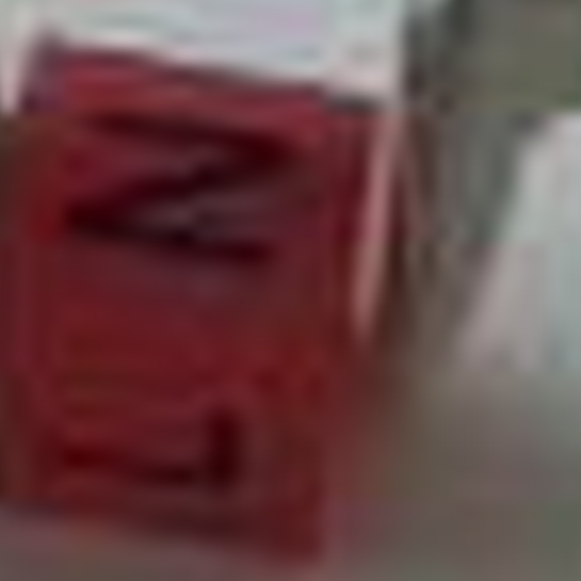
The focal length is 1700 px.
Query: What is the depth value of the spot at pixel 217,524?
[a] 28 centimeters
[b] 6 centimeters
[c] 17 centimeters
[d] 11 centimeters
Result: c
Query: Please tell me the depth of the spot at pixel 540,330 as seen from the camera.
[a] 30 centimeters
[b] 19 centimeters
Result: b
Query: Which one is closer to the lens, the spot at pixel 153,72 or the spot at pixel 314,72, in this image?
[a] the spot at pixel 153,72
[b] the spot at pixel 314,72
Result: a
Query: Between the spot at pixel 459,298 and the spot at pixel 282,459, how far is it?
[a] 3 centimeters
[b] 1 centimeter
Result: a
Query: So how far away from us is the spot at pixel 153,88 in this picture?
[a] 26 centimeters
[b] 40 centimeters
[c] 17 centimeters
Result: c
